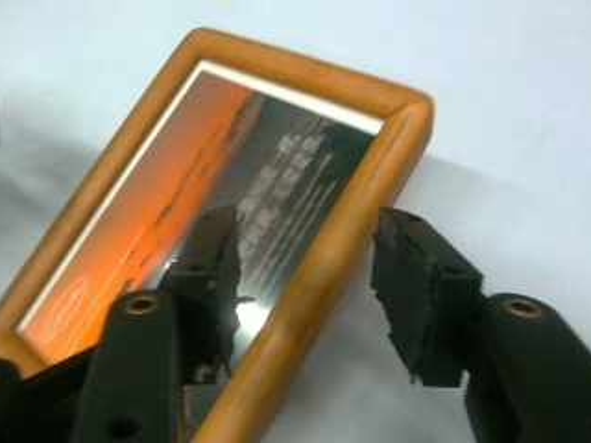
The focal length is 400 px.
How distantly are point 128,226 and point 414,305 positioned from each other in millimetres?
125

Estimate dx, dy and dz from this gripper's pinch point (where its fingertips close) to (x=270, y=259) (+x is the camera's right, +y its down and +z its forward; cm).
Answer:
(-1.0, 0.7, 2.7)

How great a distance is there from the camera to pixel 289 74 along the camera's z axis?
15.9 centimetres

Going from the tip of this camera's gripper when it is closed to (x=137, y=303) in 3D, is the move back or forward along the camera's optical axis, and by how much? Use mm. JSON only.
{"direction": "back", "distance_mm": 45}

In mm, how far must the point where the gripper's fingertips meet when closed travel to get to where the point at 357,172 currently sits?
39

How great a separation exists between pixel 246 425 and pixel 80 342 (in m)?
0.075

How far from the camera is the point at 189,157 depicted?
0.164 m

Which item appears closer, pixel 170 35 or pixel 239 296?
pixel 239 296

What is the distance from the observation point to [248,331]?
0.133m

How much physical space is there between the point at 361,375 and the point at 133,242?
10.2cm

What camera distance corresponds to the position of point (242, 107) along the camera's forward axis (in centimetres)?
16.5

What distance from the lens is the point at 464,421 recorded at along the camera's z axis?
0.462ft

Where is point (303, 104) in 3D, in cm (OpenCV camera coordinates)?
(0.3, -4.6, 15.7)

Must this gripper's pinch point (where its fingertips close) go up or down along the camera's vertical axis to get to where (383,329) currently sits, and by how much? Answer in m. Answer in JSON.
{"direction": "down", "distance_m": 0.036}

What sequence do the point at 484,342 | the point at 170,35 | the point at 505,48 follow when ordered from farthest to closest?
the point at 170,35 → the point at 505,48 → the point at 484,342

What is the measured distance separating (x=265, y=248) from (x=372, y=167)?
4.6 cm

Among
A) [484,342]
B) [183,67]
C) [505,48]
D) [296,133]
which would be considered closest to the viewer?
[484,342]

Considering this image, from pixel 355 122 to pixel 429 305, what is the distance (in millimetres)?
91

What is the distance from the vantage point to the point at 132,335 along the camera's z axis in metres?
0.059

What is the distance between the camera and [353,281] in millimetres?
173

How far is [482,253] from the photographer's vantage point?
0.173 m

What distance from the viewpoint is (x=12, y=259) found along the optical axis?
0.664ft

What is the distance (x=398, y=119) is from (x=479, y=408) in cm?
9.7

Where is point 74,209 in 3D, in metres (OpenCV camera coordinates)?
(-0.096, -0.005, 0.167)

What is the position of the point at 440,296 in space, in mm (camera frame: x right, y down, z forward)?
(25, 13, 70)

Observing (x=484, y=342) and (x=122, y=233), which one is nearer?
(x=484, y=342)
